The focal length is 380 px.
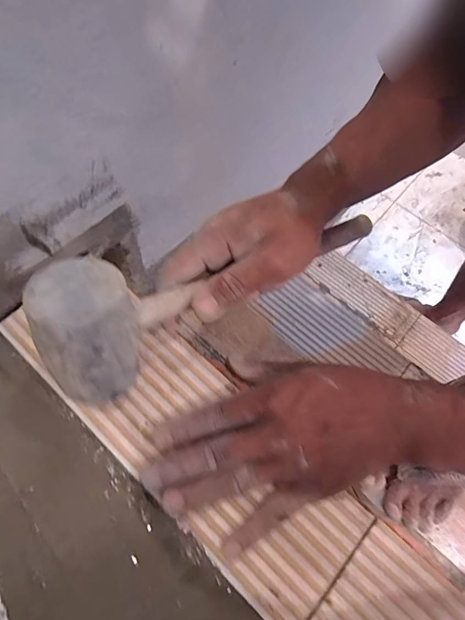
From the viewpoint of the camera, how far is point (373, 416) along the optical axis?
25.2 centimetres

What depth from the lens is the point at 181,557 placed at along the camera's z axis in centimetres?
26.4

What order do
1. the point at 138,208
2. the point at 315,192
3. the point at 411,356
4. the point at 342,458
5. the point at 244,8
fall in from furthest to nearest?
1. the point at 411,356
2. the point at 138,208
3. the point at 244,8
4. the point at 315,192
5. the point at 342,458

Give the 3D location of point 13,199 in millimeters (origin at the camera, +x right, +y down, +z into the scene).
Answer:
(-147, -74, 255)

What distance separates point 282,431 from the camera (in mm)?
252

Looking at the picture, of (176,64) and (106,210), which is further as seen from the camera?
(106,210)

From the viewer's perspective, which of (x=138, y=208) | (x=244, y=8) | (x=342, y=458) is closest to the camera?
(x=342, y=458)

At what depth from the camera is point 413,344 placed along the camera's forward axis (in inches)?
32.00

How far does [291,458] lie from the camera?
25.5 cm

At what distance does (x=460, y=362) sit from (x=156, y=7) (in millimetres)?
810

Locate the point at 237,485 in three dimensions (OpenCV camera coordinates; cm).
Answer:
(0.4, 12.0, 26.1)

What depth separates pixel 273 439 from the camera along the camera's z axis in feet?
0.83

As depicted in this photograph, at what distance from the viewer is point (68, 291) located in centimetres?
20.9

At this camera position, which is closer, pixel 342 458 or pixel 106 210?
pixel 342 458

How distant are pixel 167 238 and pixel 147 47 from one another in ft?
0.68

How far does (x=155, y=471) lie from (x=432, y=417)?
0.19m

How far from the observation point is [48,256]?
0.32 m

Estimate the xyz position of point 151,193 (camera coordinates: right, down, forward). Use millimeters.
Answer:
(-78, -113, 370)

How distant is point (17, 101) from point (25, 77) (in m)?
0.01

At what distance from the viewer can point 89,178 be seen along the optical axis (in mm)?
296

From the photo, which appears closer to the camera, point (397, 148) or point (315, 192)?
point (315, 192)

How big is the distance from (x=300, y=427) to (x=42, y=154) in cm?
24.8

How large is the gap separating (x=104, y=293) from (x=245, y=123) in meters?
0.29
